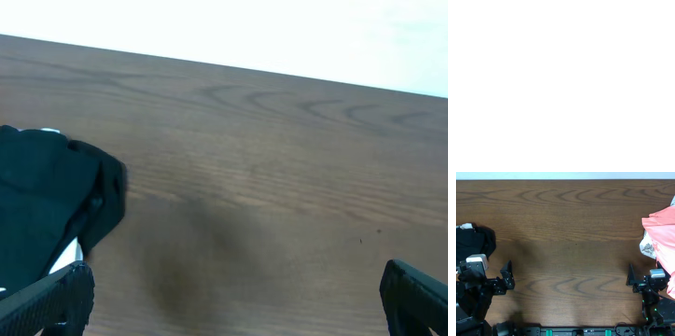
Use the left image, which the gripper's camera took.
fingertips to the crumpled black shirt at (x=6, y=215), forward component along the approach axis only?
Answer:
164 millimeters or so.
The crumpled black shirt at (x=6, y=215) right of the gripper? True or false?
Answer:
False
